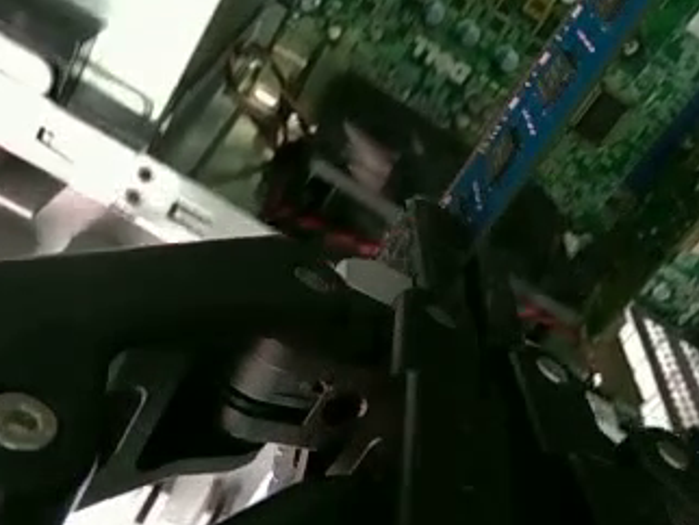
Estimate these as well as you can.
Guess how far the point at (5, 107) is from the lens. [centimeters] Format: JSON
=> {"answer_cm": 22.2}
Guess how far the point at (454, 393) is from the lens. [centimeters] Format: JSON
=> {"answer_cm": 10.1}
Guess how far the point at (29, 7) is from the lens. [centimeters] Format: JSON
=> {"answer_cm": 21.8}
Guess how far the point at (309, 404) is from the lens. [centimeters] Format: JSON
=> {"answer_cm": 11.4}
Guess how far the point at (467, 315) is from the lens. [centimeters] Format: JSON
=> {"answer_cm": 12.8}
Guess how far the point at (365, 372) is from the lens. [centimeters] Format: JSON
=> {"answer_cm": 11.4}
